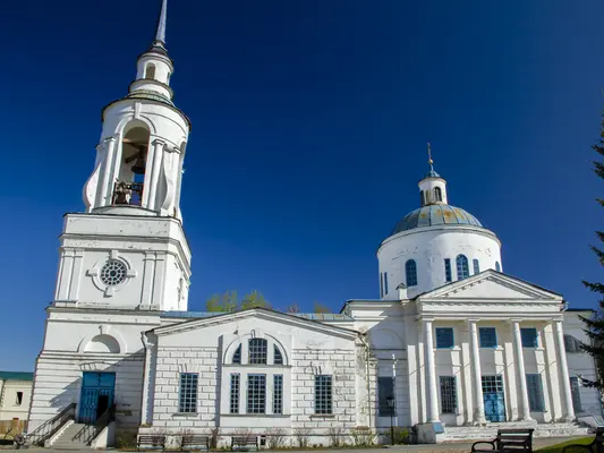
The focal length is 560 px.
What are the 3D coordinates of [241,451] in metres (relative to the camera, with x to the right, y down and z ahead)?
(-2.40, 9.00, 22.57)

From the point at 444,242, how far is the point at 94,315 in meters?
19.8

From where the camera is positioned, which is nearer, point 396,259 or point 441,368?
point 441,368

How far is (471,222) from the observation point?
34.6 meters

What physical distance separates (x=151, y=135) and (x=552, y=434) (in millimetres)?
24723

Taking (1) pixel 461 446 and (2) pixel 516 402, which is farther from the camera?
(2) pixel 516 402

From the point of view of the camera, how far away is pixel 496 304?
28.8 m

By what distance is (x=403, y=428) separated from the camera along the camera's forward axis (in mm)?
27026

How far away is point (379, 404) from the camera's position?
27488 millimetres

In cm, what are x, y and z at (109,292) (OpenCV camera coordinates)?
(-916, 316, 2697)

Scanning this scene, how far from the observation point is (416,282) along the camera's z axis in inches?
1324

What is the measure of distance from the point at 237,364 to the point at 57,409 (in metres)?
8.08

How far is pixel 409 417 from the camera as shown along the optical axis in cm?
2741

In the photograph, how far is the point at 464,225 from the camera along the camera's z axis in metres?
33.7

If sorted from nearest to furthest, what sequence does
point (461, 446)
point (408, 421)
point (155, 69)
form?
point (461, 446)
point (408, 421)
point (155, 69)

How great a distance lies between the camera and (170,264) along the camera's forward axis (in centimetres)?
2808

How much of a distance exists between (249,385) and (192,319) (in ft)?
13.4

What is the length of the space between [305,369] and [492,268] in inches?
508

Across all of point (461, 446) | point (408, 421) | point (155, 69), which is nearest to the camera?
point (461, 446)

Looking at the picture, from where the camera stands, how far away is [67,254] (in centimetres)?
2732

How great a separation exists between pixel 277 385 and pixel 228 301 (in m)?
22.7

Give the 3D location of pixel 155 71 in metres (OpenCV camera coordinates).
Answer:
(-8.42, -8.91, 32.62)
